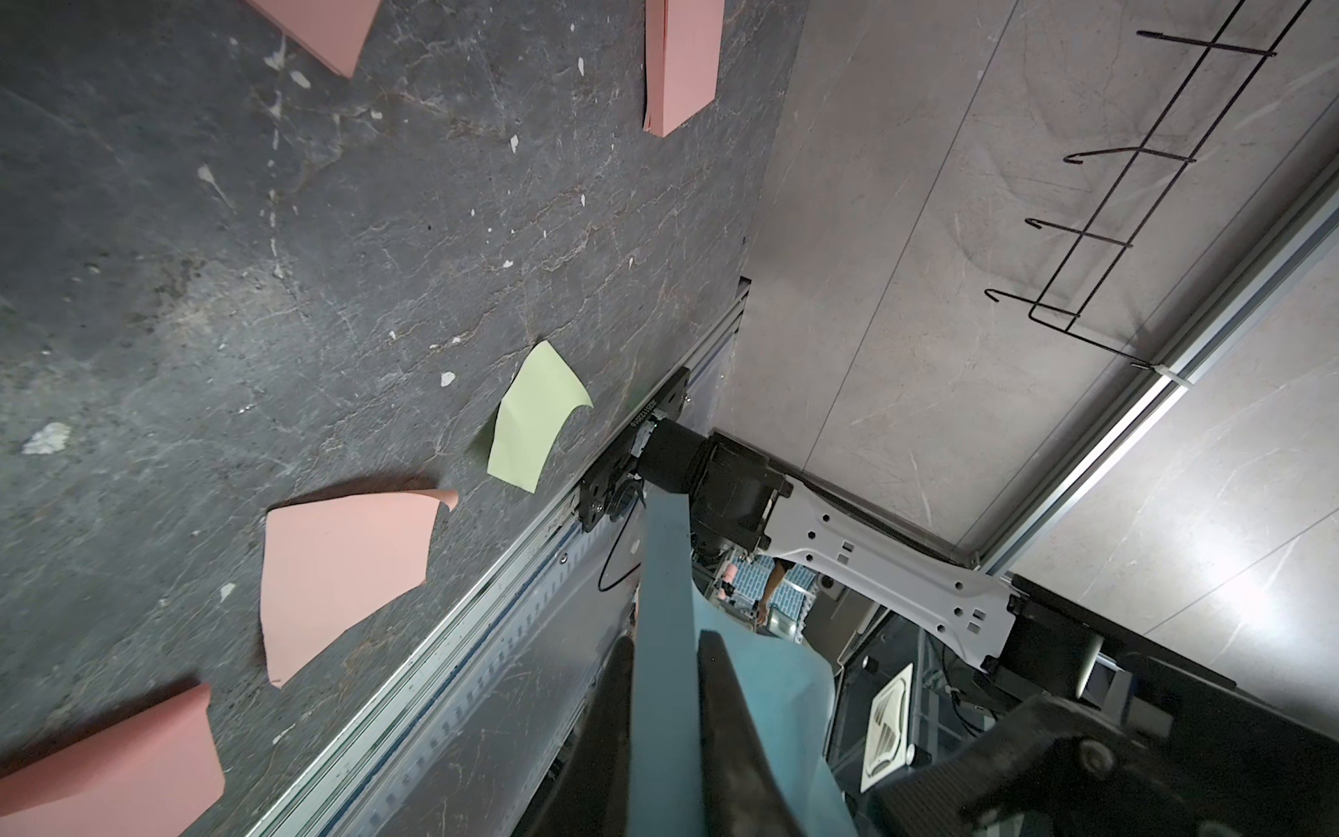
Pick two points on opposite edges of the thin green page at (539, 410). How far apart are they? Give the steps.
Physical size ≈ 7.5 cm
Edges: (495, 476), (568, 367)
Size in the image = √((568 - 495)² + (476 - 367)²) = 131 px
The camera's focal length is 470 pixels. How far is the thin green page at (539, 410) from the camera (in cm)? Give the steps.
Depth = focal length × physical size / size in the image = 470 × 7.5 / 131 = 26.9 cm
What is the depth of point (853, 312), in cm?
64.0
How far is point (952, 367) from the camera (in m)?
0.612
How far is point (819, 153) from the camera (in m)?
0.569
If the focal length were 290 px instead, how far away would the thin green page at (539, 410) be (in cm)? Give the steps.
Depth = focal length × physical size / size in the image = 290 × 7.5 / 131 = 16.6 cm
